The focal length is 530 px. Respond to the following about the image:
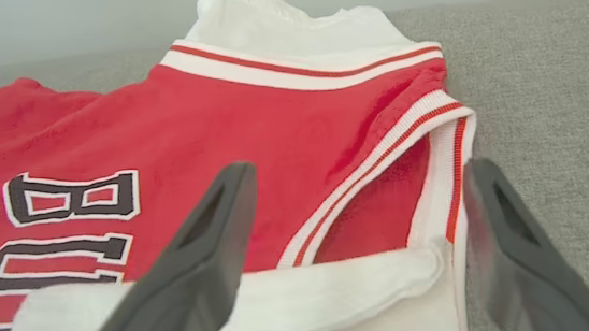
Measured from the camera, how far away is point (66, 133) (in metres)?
0.281

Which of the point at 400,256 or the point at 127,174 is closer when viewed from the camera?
the point at 400,256

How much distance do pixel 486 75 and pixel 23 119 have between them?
244 millimetres

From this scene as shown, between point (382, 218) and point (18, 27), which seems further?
point (18, 27)

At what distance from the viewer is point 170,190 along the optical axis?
23.7 cm

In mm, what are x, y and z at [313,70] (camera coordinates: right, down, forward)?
(9, -48, 268)

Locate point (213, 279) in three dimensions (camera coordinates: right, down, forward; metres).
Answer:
(-0.013, 0.018, 0.088)

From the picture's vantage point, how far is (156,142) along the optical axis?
25.9 cm

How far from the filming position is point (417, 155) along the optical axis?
211 mm

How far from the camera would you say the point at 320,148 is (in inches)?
9.00

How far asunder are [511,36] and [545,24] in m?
0.022

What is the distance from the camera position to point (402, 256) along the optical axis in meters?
0.170

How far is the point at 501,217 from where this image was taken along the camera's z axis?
3.56 inches

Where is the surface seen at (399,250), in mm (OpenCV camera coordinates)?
(35, 28, 174)

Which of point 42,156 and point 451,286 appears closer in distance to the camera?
point 451,286

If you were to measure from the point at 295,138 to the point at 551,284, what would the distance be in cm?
17.1

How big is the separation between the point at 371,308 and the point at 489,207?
0.080m

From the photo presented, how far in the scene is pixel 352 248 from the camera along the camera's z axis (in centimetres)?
19.1

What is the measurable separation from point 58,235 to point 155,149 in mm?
53

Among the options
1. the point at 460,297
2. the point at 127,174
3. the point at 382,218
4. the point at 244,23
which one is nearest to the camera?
the point at 460,297

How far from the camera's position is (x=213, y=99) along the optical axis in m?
0.274

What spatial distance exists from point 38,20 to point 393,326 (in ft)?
1.683

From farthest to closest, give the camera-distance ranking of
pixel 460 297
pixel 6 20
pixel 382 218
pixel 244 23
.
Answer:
1. pixel 6 20
2. pixel 244 23
3. pixel 382 218
4. pixel 460 297
